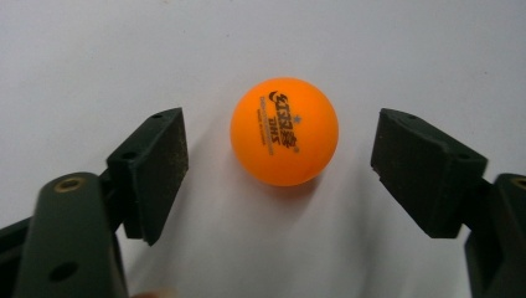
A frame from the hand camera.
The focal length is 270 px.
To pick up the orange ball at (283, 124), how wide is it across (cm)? ~3.6 cm
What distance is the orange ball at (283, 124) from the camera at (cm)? ~8.3 cm
